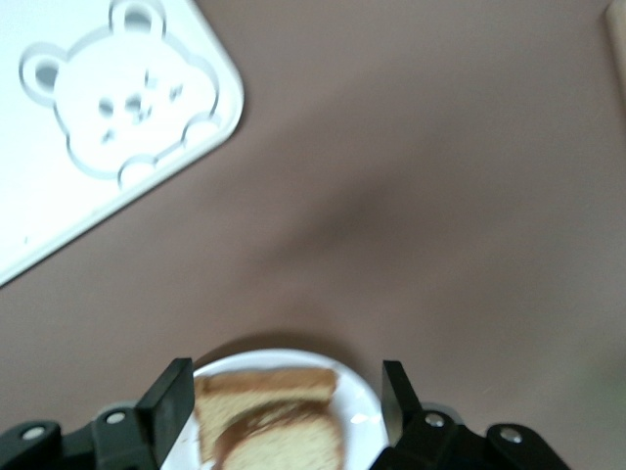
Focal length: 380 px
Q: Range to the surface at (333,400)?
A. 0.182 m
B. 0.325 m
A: B
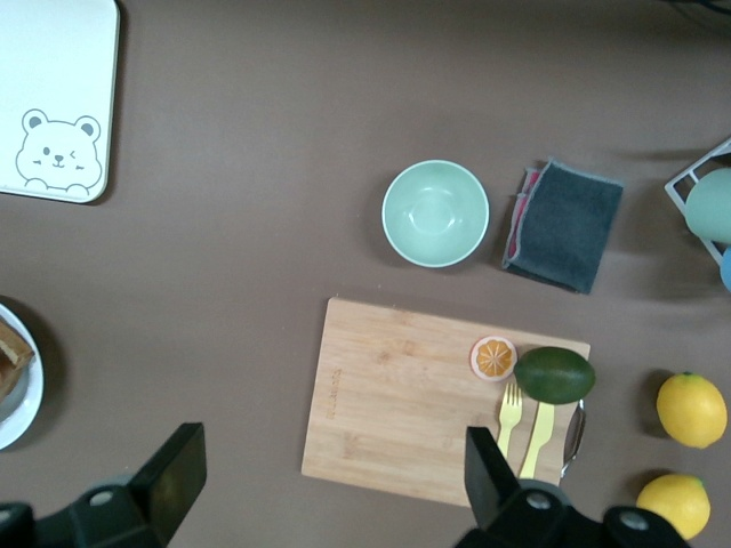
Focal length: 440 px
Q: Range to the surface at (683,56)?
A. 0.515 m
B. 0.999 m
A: A
